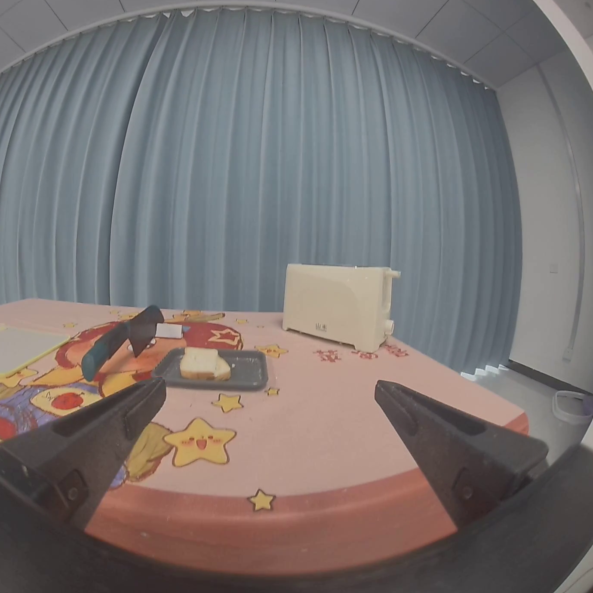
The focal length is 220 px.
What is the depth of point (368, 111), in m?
1.145
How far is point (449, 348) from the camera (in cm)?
132.8
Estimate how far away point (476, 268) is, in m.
1.277
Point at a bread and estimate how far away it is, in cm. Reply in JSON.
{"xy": [199, 363], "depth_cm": 27.6}
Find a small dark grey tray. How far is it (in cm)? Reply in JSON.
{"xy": [247, 366], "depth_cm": 32.9}
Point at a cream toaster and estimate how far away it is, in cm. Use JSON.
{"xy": [339, 304], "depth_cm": 41.9}
